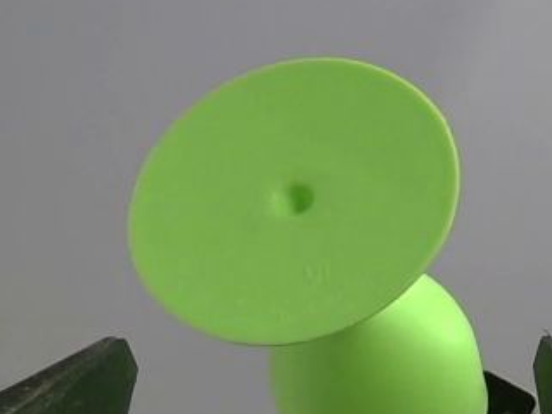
<question>Is the spot at pixel [141, 106] less than 2 meters out from the lens?</question>
<answer>yes</answer>
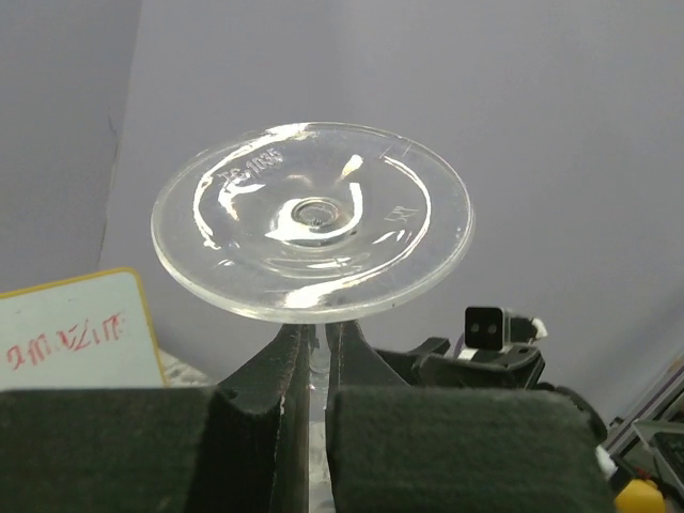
<question>Is the spot at pixel [605, 418] less than 0.52 meters out from the lens?</question>
<answer>no</answer>
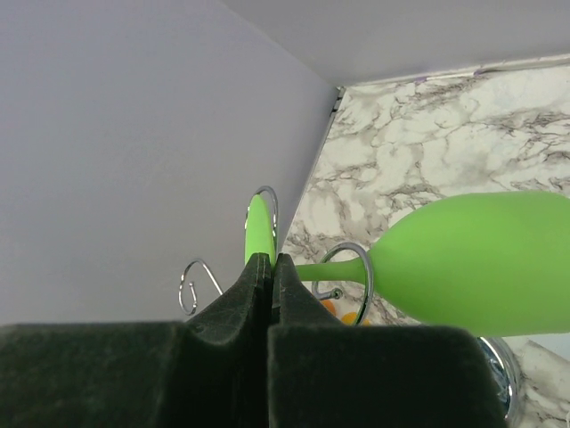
<question>Is the spot at pixel [510, 229] less than 0.2 meters out from the lens?</question>
<answer>yes</answer>
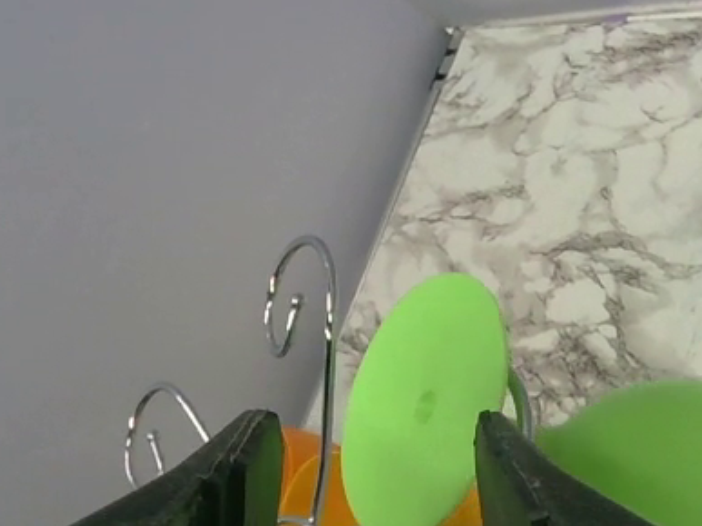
<question>Is the spot at pixel [648, 332] less than 1 meter out from the lens?</question>
<answer>yes</answer>
